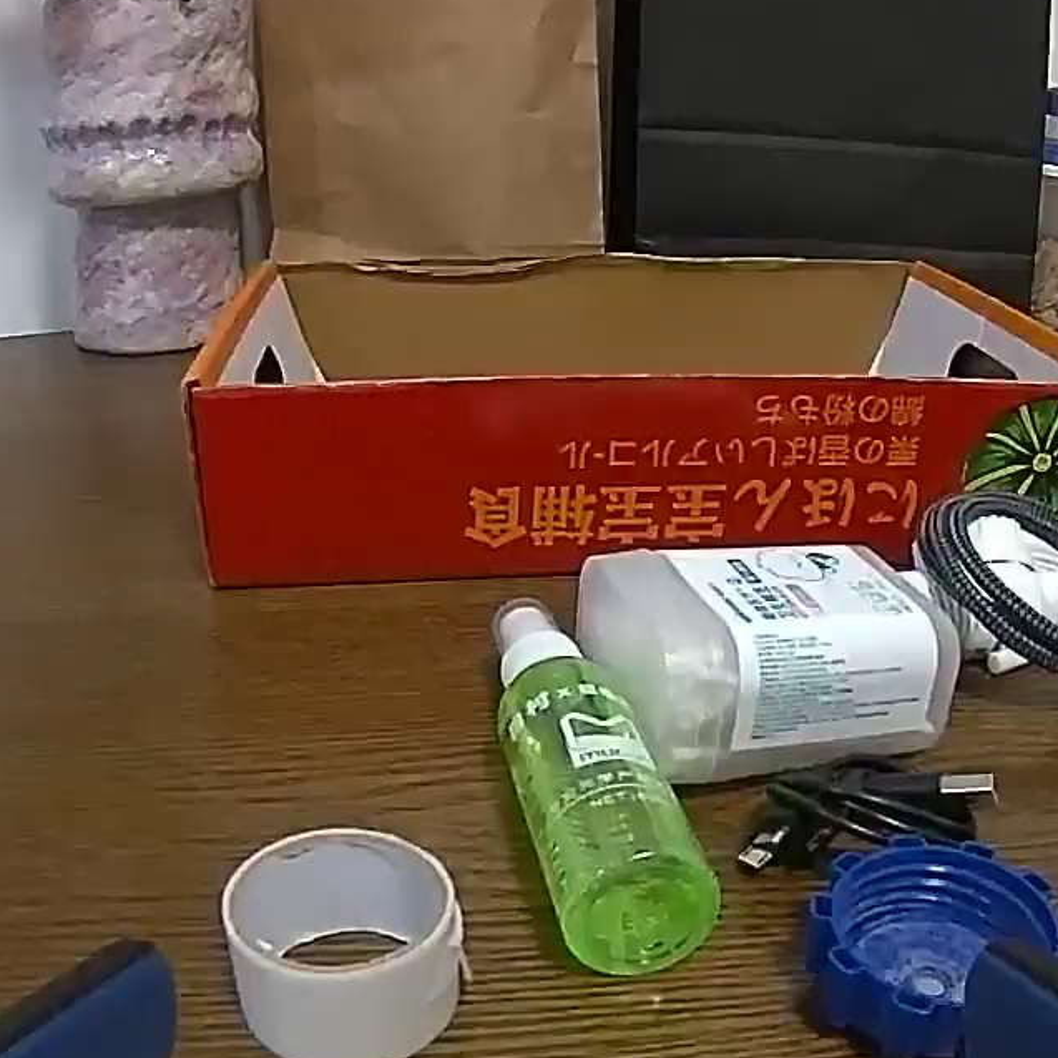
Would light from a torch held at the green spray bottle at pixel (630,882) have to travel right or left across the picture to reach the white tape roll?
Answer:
left
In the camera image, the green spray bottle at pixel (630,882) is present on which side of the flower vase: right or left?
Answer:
right
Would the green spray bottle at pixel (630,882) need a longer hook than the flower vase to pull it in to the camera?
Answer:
no
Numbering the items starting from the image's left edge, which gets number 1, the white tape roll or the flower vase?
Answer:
the flower vase
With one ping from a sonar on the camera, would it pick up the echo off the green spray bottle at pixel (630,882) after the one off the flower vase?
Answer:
no
